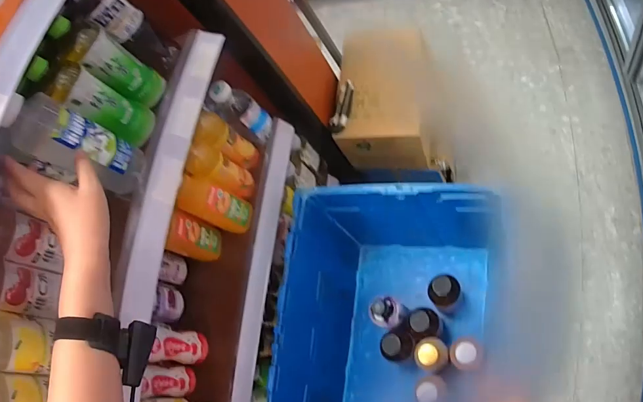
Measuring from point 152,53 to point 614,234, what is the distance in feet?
4.934

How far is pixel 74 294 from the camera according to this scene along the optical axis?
1.070 feet

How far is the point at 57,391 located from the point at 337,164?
3.027 ft

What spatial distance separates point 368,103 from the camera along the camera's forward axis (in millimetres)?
1002

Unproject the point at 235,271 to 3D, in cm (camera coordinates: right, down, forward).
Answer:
(-17.2, 13.8, 78.9)

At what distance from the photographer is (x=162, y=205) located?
0.517 meters

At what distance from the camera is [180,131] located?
548 mm

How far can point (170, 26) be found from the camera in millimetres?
611

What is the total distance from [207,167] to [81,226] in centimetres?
37.0

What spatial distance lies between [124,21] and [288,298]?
561 mm

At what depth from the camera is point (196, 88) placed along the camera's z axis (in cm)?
56.9

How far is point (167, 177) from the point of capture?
0.528 m

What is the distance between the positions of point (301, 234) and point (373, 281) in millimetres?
299

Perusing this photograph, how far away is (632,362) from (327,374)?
3.556ft

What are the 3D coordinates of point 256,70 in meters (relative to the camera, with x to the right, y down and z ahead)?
(-0.123, -0.255, 0.747)

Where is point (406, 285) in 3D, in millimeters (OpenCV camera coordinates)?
(203, 197, 929)

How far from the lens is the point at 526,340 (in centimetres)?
114.3

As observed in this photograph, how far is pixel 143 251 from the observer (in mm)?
493
